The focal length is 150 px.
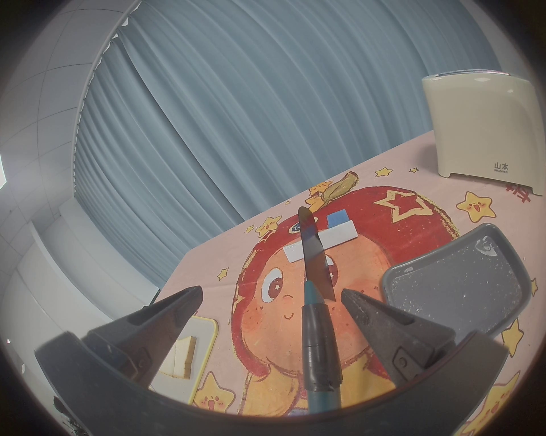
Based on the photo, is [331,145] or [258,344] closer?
[258,344]

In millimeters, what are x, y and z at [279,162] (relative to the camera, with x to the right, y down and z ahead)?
(43, -338, 869)

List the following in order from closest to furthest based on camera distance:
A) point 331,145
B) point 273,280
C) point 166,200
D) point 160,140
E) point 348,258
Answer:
1. point 348,258
2. point 273,280
3. point 331,145
4. point 160,140
5. point 166,200

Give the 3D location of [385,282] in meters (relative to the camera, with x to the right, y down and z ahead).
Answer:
(0.114, 0.066, 0.120)

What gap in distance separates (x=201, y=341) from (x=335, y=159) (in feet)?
3.166

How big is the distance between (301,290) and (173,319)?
16.3cm

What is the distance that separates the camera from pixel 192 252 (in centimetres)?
62.2

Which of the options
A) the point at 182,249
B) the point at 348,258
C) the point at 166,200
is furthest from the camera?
the point at 182,249

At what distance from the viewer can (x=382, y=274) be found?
137mm

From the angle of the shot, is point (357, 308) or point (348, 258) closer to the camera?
point (357, 308)

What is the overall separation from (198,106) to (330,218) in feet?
3.212

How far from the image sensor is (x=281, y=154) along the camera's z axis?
0.839 meters

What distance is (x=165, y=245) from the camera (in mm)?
1570

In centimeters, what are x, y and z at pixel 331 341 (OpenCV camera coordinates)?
(4.1, 8.5, 8.0)

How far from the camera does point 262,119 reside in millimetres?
737

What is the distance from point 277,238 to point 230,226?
0.942m

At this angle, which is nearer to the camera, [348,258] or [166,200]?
[348,258]

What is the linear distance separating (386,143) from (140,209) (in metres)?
2.278

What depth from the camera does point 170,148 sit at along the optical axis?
0.870 m

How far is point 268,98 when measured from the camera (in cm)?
66.6

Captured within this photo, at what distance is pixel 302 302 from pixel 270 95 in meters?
0.910

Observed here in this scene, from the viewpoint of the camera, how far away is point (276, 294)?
206 mm

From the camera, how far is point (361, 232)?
0.663ft
